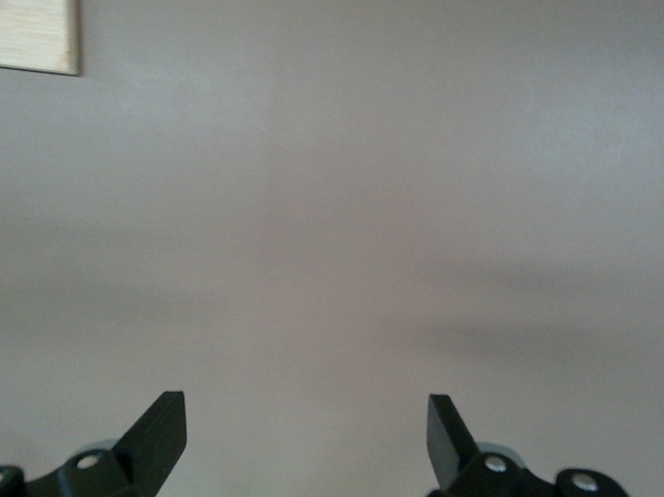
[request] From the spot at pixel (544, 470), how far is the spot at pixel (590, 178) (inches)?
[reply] 16.1 inches.
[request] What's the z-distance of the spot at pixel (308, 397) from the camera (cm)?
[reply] 56.6 centimetres.
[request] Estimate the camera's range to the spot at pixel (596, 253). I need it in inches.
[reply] 19.8 inches.
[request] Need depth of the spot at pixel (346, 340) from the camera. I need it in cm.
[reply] 54.5 centimetres.
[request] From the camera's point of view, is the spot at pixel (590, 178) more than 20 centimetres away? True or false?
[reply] True.
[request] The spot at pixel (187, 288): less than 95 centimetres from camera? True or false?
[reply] True.
